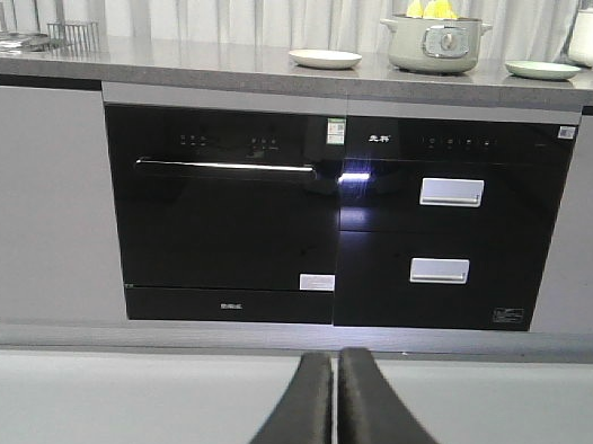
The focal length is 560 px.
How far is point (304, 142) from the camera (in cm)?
139.9
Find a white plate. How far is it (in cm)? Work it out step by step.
Position in the image: (327, 59)
Edges: (293, 59), (361, 59)
Size in the image = 361 - 293 = 68 px
Real size ≈ 17.6 cm
Depth = focal length · real size / size in the image = 560 · 17.6 / 68 = 144.9 cm
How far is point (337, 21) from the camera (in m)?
1.866
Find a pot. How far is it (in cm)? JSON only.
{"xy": [440, 45], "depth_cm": 139.1}
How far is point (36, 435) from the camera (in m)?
1.318
